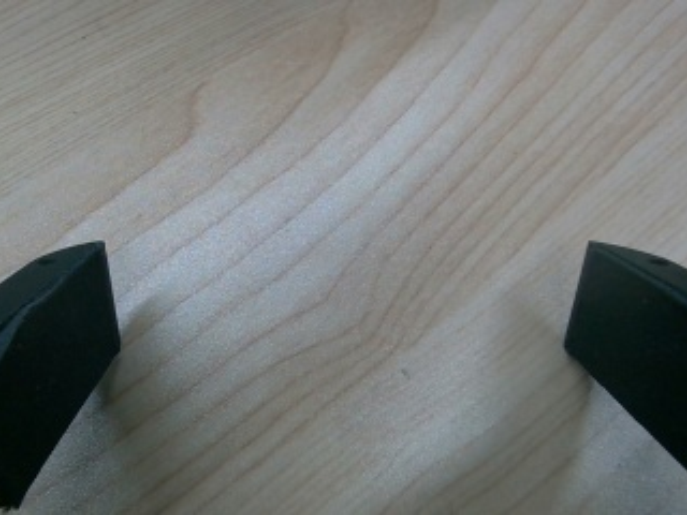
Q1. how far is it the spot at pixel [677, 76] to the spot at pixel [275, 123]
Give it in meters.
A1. A string stretched from the spot at pixel [677, 76] to the spot at pixel [275, 123] would measure 0.126m.

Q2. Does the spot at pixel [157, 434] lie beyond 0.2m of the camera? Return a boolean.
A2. false

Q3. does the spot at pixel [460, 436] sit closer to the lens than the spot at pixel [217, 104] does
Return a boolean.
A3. true

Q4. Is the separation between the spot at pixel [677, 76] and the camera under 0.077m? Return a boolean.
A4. false

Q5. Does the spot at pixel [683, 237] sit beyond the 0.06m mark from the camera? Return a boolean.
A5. true

